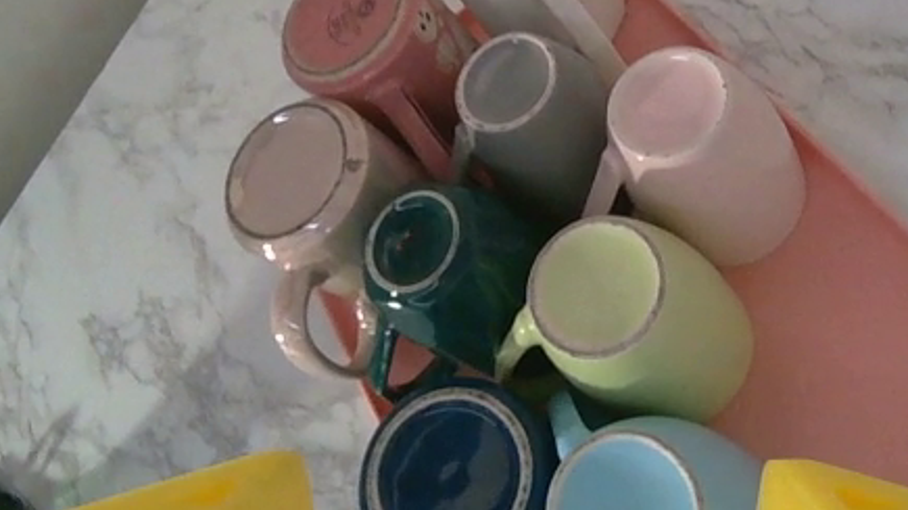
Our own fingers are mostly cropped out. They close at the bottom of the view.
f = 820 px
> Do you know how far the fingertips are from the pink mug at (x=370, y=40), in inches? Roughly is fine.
approx. 13 in
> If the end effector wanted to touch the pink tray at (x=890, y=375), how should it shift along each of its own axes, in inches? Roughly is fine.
right: 6 in, down: 6 in and forward: 9 in
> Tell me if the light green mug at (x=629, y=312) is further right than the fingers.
yes
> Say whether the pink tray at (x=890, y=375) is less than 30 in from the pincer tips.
yes
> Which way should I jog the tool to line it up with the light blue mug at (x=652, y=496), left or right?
right
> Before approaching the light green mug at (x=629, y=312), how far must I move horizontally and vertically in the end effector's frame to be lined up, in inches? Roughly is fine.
right: 1 in and down: 4 in
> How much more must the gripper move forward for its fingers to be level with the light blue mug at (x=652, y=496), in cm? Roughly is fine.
approx. 14 cm
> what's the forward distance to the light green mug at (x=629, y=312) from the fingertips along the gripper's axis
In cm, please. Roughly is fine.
approx. 19 cm
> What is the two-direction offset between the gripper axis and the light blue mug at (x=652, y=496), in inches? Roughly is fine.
right: 2 in and down: 6 in
